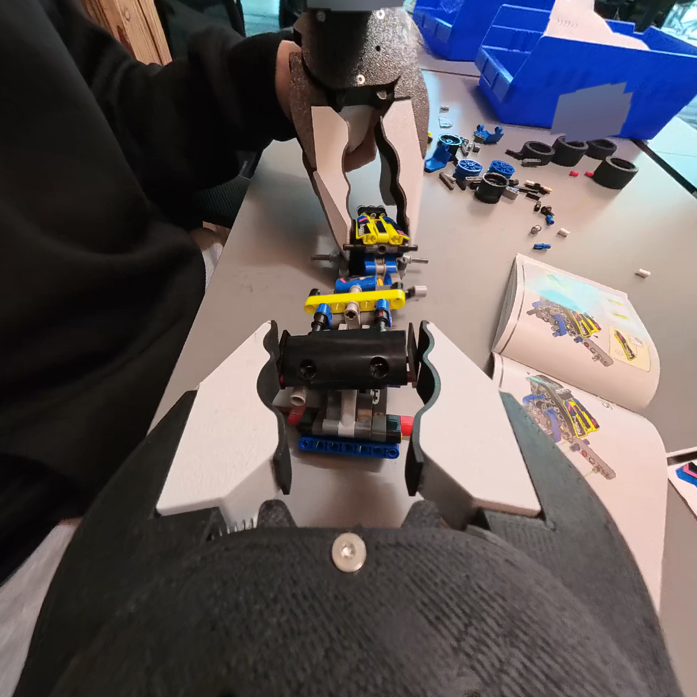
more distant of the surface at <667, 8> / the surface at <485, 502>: The surface at <667, 8>.
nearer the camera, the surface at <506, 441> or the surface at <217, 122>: The surface at <506, 441>.
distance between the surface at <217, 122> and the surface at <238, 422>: 0.31 metres.
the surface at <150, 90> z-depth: 0.26 metres.
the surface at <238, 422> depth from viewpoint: 0.08 metres.
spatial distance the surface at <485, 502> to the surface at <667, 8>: 4.07 metres.
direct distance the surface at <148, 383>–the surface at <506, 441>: 0.22 metres.
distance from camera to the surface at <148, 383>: 0.20 metres.
